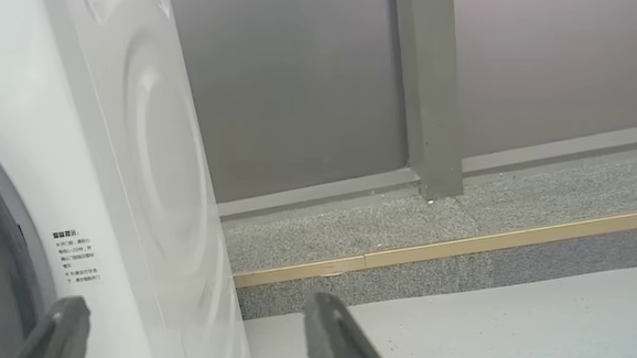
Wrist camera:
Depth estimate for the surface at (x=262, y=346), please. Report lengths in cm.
Approx. 104 centimetres
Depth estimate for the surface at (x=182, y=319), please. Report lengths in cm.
Approx. 55 centimetres
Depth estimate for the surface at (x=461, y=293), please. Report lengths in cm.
Approx. 116 centimetres
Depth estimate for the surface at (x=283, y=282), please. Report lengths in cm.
Approx. 112 centimetres
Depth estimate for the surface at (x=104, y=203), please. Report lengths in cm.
Approx. 41 centimetres
